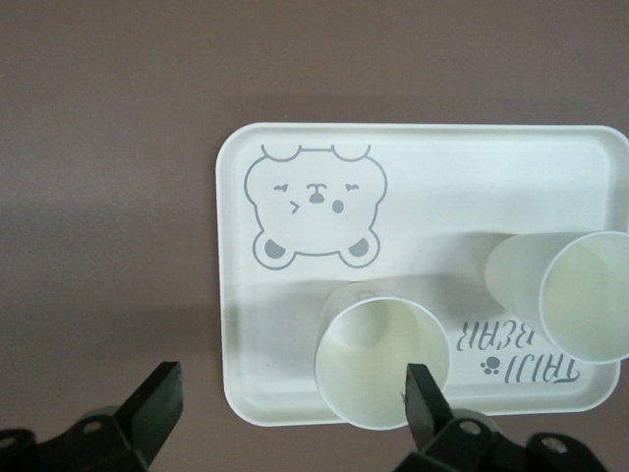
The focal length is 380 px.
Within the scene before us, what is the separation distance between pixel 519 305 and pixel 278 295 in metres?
0.164

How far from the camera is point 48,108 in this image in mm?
263

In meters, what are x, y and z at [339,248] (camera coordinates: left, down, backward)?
(-0.016, 0.006, -0.283)

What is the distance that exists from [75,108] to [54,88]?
0.062 feet

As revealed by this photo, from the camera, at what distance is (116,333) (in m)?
0.282

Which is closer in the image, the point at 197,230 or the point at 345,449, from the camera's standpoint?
the point at 197,230

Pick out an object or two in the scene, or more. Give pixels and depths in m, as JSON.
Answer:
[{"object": "tray", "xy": [441, 167], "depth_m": 0.281}]

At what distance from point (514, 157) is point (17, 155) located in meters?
0.358

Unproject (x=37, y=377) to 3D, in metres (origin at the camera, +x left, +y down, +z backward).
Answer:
(0.209, 0.102, -0.281)

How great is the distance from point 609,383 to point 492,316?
0.113 metres

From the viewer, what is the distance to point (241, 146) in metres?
0.268

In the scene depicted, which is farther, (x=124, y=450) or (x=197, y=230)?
(x=197, y=230)

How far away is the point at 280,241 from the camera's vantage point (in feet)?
0.917

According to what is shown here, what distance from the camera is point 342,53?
0.890 feet

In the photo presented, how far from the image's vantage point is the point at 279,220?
0.278 metres

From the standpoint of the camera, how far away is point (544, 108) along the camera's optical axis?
284 mm

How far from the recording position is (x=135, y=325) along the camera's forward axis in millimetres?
282
